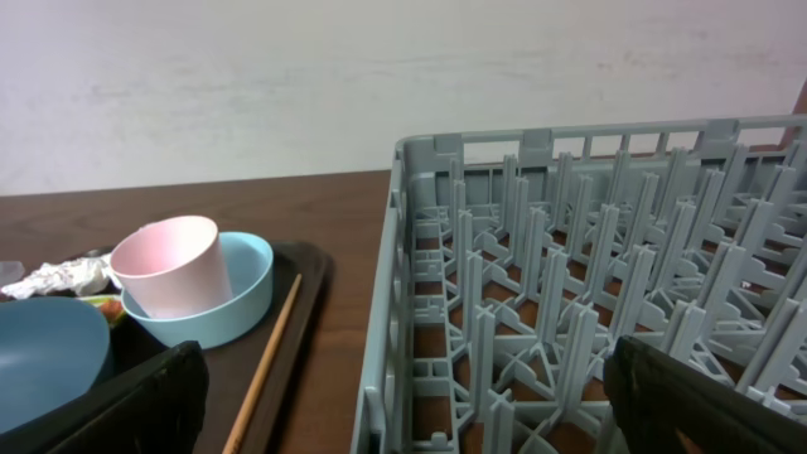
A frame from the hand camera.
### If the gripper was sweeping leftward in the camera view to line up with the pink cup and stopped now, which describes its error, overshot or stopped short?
stopped short

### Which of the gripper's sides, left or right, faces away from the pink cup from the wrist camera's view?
right

